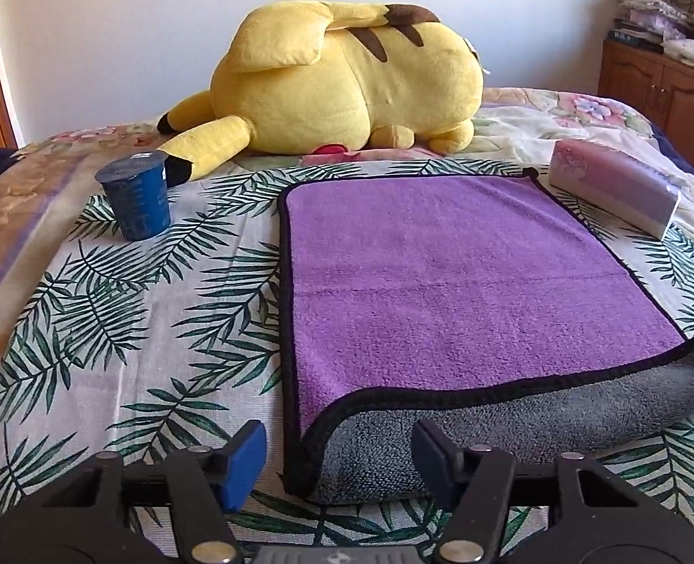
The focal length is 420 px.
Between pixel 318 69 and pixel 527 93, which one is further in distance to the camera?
pixel 527 93

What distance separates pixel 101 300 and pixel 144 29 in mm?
1366

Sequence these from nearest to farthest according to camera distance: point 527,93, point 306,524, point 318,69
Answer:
point 306,524, point 318,69, point 527,93

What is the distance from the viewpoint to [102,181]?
0.958 ft

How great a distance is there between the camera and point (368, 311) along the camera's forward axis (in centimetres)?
24.8

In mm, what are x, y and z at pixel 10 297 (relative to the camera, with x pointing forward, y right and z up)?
(289, -301, -3)

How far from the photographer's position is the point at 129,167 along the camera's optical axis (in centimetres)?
31.0

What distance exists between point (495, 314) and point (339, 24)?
434 millimetres

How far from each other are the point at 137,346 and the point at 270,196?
203 millimetres

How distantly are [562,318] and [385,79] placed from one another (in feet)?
1.28

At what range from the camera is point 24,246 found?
34.9 centimetres

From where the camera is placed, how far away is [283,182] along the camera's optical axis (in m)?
0.41

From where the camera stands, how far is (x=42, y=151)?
563mm

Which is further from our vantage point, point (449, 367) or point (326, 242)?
point (326, 242)

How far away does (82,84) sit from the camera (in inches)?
47.36

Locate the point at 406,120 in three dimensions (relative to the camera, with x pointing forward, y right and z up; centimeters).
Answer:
(52.9, 7.9, 21.7)

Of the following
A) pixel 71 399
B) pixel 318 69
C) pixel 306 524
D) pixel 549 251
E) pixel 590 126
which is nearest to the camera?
pixel 306 524

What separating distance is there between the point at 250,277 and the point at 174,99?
136.1 centimetres

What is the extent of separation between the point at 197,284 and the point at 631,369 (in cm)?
28.6

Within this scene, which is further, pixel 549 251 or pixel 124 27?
pixel 124 27

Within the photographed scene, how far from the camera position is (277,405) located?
0.19m

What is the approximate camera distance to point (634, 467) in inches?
6.28

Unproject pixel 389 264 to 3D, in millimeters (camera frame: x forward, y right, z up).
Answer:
(287, 29, 12)
